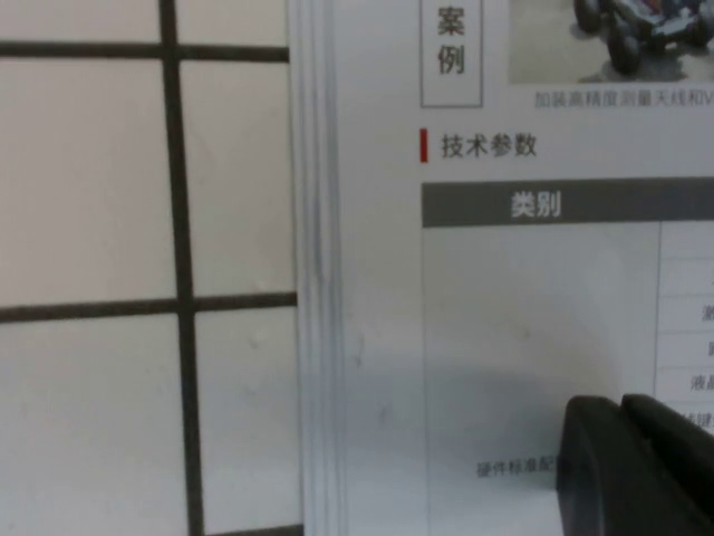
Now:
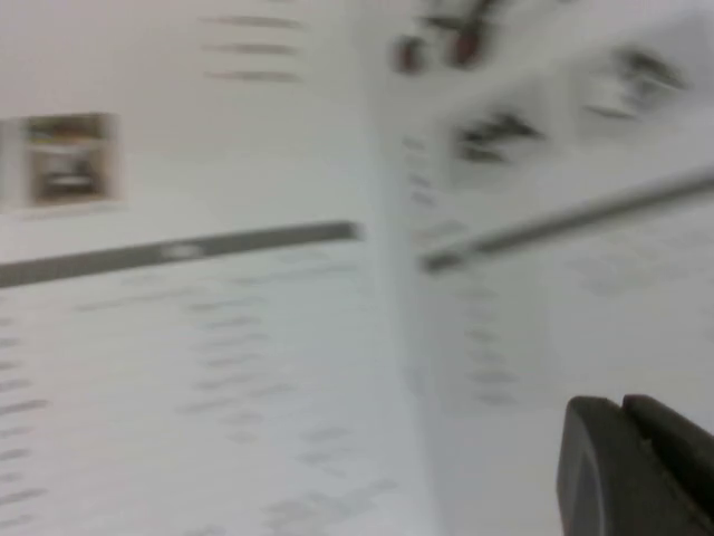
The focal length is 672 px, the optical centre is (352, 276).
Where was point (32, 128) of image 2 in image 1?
out of view
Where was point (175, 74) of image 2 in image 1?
out of view
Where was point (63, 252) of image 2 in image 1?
[685, 176]
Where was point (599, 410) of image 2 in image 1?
on the gripper
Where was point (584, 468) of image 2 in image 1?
on the gripper
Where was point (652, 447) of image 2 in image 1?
on the gripper
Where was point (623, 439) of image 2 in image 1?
on the gripper
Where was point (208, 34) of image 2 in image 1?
out of view
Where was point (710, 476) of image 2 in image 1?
on the gripper
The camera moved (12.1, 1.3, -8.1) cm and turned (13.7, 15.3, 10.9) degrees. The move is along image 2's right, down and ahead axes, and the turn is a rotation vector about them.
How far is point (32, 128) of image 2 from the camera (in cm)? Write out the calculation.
Match in image 1: out of view, so can't triangulate
Depth by eye: about 22.9 cm
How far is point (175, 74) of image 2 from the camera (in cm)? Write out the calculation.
Match in image 1: out of view, so can't triangulate
Depth by eye: about 24.7 cm
